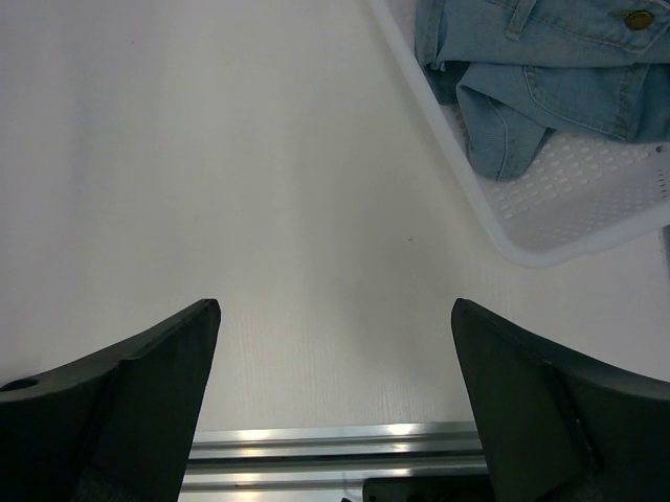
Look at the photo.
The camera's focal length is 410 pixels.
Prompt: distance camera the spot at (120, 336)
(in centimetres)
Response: 45.7 centimetres

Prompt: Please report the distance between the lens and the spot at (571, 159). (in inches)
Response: 16.1 inches

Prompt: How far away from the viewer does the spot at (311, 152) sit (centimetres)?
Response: 44.3 centimetres

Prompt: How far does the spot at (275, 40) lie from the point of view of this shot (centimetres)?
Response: 45.7 centimetres

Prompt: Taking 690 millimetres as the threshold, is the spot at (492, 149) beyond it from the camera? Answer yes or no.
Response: no

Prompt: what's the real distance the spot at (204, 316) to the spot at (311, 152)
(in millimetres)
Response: 336 millimetres

